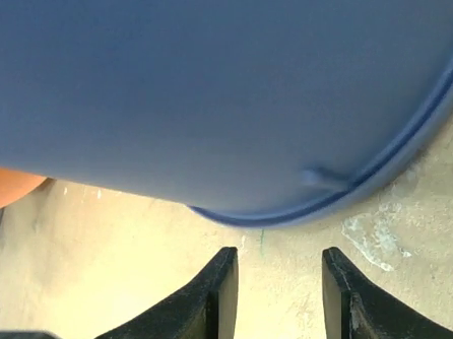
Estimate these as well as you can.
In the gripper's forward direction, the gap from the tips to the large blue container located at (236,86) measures 4 cm.
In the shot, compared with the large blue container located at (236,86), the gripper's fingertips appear lower.
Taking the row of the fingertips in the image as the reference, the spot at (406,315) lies below it.
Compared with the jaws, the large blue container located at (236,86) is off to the left.
